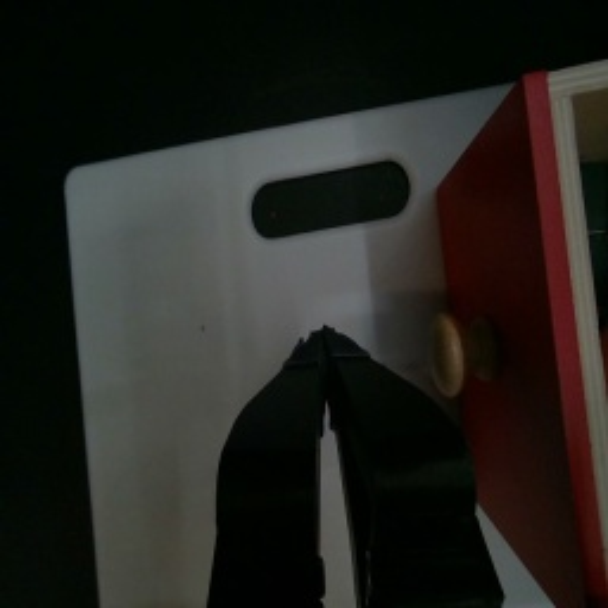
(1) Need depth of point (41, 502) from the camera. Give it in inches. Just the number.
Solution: 7.9
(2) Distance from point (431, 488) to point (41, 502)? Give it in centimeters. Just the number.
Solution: 22.0
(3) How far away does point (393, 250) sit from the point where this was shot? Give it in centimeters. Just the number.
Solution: 19.2
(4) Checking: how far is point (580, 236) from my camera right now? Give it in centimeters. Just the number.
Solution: 10.1
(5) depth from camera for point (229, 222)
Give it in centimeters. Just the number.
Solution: 19.9
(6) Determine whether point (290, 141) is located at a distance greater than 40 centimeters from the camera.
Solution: No
